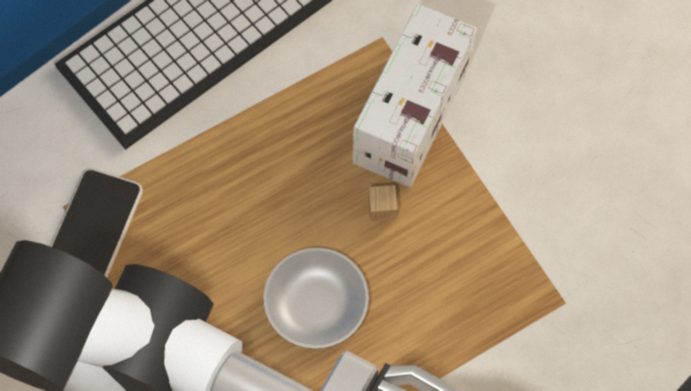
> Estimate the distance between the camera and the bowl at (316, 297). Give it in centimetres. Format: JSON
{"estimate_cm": 138}
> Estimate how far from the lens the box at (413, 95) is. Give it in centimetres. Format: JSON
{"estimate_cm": 137}
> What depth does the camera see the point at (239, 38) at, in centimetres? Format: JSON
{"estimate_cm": 148}
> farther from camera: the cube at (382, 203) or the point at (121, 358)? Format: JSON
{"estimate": "cube at (382, 203)"}
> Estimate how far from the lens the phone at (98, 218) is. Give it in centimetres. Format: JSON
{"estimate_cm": 141}
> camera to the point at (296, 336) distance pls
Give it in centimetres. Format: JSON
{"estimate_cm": 136}
